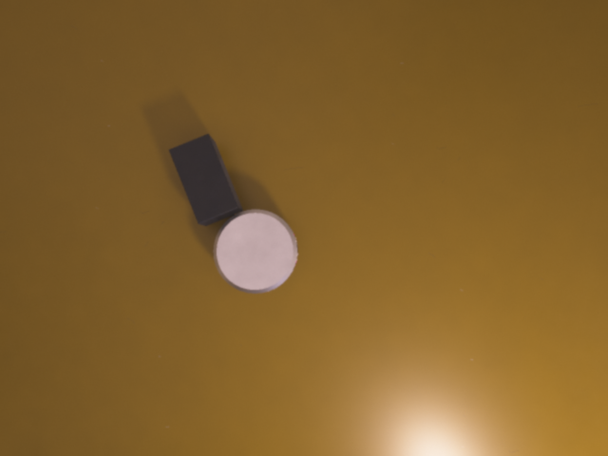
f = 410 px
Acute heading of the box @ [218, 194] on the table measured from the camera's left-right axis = 68°
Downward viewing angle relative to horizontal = 87°
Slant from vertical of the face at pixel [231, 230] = 89°
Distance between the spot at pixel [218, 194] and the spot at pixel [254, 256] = 7.2 cm
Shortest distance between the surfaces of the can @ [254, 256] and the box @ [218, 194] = 0.5 cm
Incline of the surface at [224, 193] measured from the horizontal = 0°
